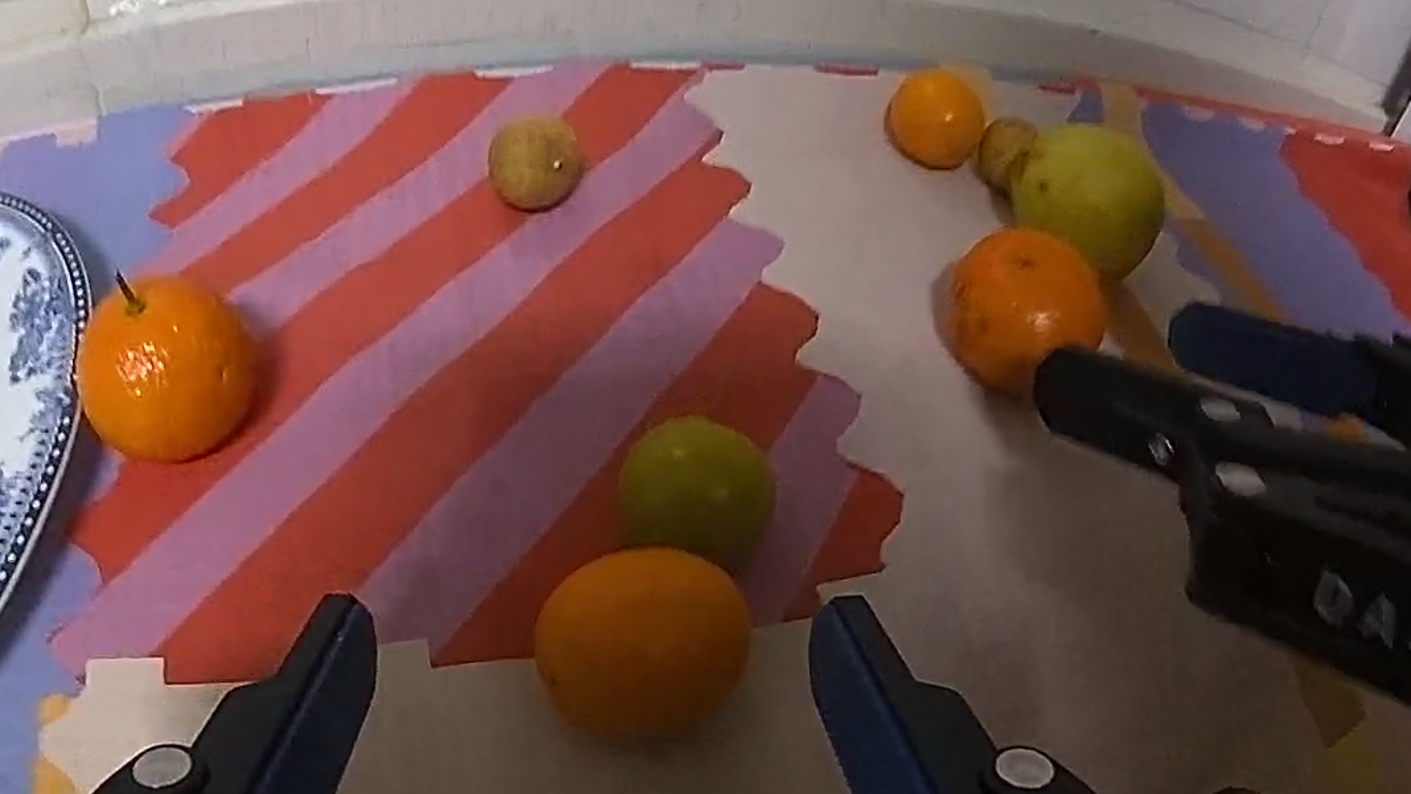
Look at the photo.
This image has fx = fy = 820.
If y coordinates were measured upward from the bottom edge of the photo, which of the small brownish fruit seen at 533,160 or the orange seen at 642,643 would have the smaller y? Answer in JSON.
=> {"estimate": "the orange"}
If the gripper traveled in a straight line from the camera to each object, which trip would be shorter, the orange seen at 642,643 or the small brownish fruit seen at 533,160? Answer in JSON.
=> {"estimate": "the orange"}
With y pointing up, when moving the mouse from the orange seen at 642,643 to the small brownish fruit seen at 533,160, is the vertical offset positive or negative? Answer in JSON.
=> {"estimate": "positive"}
